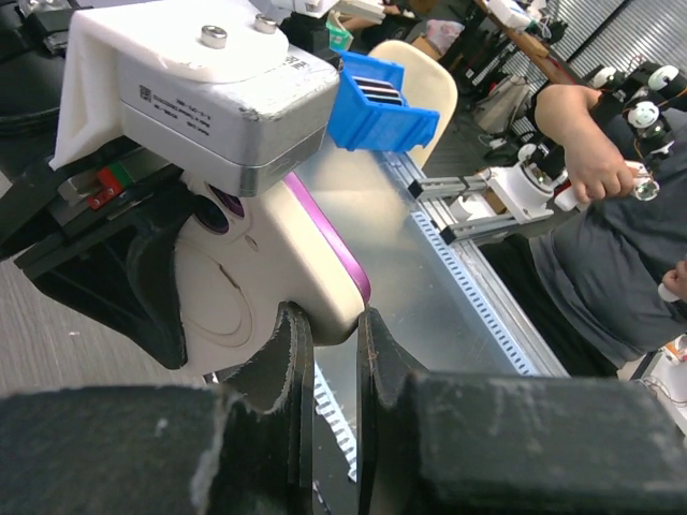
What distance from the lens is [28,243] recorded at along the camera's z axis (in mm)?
161

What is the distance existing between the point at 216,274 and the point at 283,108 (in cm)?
8.6

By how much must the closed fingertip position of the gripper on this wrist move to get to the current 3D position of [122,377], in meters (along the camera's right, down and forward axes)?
(-0.204, 0.091, 0.241)

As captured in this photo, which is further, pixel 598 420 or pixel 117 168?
pixel 117 168

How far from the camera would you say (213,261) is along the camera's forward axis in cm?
15.5

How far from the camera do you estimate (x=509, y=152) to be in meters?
3.50

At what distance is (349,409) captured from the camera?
48.7 centimetres

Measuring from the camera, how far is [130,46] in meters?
0.08

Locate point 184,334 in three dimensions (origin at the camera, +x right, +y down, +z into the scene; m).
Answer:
(-0.076, 0.035, 0.198)

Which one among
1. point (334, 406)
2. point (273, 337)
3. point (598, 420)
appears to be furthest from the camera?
point (334, 406)

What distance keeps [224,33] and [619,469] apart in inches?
3.76

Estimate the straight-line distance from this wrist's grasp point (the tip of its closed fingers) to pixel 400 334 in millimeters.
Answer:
464

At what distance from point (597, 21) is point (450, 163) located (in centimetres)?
156.3

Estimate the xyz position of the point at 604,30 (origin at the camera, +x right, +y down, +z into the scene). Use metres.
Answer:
(1.891, -1.665, 3.026)

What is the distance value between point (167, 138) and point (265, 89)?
0.03m

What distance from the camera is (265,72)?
0.09 metres

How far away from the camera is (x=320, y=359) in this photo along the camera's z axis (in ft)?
1.66

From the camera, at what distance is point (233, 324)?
174mm

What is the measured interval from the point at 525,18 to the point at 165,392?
9.877 feet

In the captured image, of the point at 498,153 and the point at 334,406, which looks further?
the point at 498,153

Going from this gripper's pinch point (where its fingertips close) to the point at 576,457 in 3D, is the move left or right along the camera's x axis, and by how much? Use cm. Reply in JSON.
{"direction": "right", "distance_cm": 2.0}

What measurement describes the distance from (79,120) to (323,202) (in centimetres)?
58.3

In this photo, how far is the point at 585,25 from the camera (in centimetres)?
308.4

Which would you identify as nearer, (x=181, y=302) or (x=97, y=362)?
(x=181, y=302)

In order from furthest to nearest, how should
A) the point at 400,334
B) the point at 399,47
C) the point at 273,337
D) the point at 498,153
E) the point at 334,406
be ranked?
the point at 498,153 → the point at 399,47 → the point at 400,334 → the point at 334,406 → the point at 273,337

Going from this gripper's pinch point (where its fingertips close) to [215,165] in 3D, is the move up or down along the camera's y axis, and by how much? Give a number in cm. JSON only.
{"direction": "up", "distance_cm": 4.0}

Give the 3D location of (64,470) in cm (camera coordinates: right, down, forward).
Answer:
(-2.0, 1.5, 3.0)
